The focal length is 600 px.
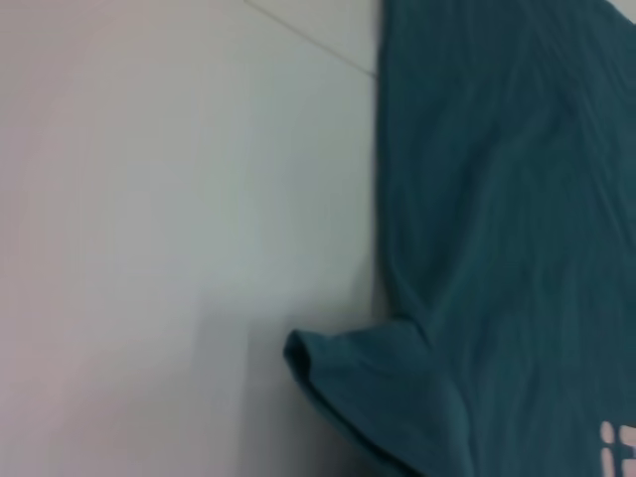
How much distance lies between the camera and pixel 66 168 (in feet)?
0.815

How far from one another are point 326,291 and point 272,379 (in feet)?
0.182

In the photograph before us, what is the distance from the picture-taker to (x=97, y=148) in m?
0.259

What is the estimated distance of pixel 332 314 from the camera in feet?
0.985

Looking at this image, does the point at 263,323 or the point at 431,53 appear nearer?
the point at 263,323

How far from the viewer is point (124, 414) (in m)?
0.228

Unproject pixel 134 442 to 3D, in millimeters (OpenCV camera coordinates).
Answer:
(-66, 75, 227)

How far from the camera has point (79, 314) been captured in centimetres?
23.1

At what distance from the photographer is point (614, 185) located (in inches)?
20.08

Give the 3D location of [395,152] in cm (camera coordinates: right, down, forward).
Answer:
(5.1, -5.5, 36.7)

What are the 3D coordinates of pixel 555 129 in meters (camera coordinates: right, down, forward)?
(0.194, -0.090, 0.487)

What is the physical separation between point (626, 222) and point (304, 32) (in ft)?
1.032

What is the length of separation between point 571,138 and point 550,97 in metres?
0.038

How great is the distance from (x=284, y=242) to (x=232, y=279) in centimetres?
3.7

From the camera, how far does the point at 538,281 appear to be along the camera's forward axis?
40.1 centimetres

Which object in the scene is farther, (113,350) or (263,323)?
(263,323)

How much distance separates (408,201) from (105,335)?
0.194m

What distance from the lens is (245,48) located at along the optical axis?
330 millimetres

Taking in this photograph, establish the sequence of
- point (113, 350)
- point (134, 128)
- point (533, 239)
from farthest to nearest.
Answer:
point (533, 239) → point (134, 128) → point (113, 350)

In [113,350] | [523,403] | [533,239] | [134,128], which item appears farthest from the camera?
[533,239]

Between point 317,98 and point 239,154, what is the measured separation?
72 millimetres

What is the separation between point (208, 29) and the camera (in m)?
0.320

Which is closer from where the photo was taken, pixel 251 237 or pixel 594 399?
pixel 251 237
